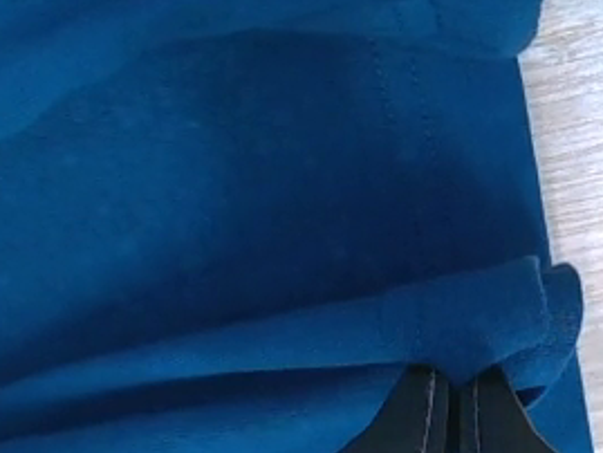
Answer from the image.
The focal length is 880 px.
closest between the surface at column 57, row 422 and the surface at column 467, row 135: the surface at column 467, row 135
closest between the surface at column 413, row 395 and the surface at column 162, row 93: the surface at column 413, row 395
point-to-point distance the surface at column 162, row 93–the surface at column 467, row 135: 6 centimetres
